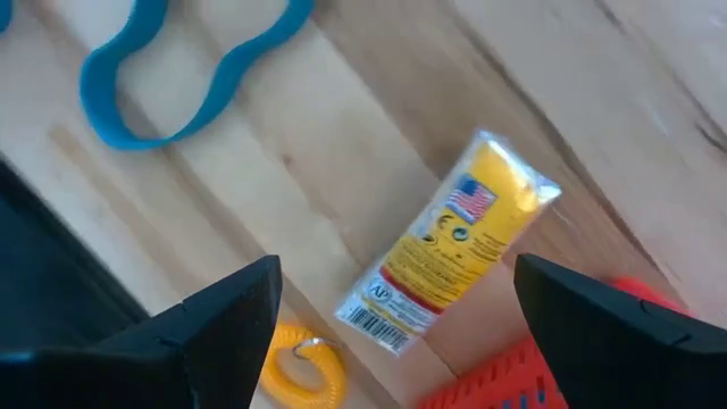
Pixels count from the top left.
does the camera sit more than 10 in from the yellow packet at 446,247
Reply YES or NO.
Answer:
NO
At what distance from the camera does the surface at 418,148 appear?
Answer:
I'd estimate 5.6 in.
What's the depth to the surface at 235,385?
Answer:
Roughly 3.0 in from the viewpoint.
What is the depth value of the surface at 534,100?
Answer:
Approximately 4.9 in.
